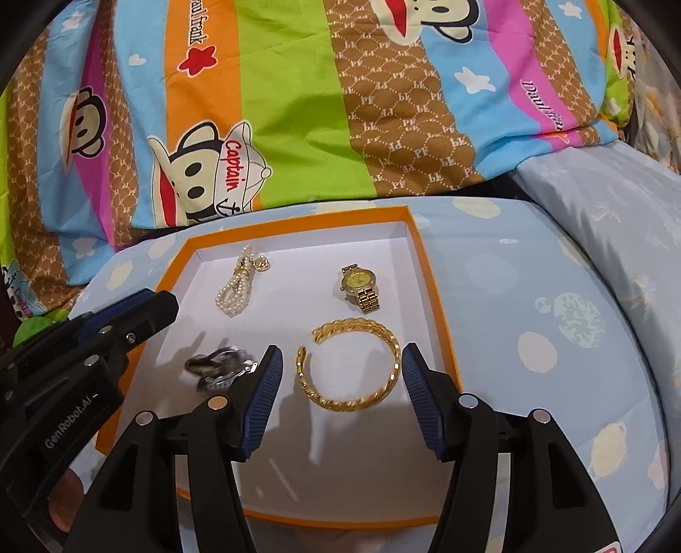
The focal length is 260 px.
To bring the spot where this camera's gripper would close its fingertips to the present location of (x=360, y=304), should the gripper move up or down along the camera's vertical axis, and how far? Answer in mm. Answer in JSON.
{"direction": "up", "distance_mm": 25}

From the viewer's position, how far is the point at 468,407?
2.82 inches

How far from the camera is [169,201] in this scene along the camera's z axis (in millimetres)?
343

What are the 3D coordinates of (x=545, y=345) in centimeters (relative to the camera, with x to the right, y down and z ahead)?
(13.0, 3.8, 12.8)

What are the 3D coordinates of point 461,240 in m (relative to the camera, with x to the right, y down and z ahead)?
(0.102, -0.039, 0.207)

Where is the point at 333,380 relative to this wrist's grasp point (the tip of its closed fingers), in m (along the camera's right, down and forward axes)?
(-0.006, 0.017, 0.012)

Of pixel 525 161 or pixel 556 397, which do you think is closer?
pixel 556 397

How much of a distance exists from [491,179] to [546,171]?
7.4cm

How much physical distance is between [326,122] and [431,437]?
366 millimetres

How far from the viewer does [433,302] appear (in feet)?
0.457

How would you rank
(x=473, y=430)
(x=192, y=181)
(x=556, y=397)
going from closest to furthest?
(x=473, y=430)
(x=556, y=397)
(x=192, y=181)

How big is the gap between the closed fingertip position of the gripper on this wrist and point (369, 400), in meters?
0.027

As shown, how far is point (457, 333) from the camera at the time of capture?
0.149 meters

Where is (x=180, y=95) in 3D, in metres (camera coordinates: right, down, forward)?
(-0.256, -0.302, 0.275)

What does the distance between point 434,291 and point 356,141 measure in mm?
259

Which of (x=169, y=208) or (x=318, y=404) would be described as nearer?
(x=318, y=404)

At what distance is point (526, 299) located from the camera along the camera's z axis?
15.4 cm

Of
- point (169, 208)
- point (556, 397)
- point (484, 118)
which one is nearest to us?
point (556, 397)

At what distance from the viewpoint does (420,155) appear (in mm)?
277

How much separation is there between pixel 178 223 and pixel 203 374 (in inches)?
12.39

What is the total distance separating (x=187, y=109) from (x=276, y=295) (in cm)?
35.3

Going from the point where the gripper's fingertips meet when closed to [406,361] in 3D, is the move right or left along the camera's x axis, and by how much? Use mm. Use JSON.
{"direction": "right", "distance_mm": 28}

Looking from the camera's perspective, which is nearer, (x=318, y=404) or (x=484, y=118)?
(x=318, y=404)

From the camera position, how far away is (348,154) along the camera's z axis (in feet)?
1.058

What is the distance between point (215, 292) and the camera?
8.12 inches

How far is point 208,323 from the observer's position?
18.4 cm

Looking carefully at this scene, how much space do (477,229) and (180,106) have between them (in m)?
0.446
